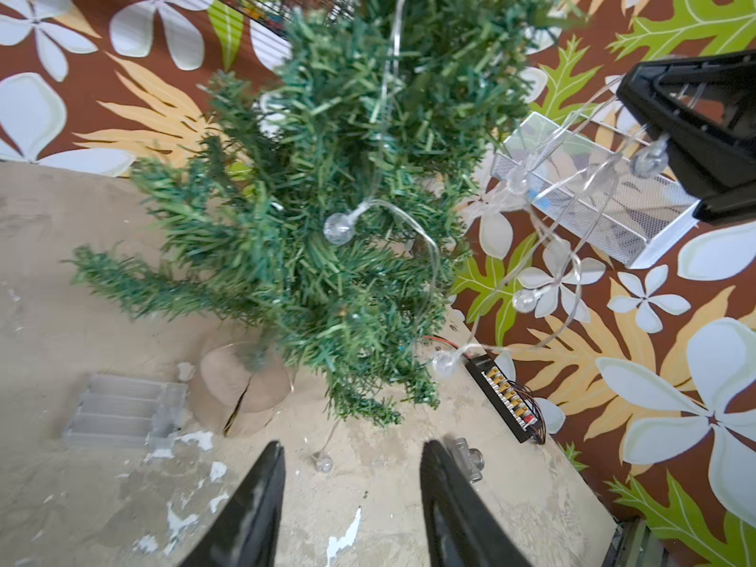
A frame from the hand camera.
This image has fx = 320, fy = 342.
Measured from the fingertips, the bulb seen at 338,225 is 11.4 cm away.
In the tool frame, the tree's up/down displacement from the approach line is 1.1 cm up.
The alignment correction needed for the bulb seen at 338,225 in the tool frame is 0.9 cm left and 3.3 cm up.
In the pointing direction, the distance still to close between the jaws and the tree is 6.5 cm.
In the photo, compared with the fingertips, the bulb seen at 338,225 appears higher.
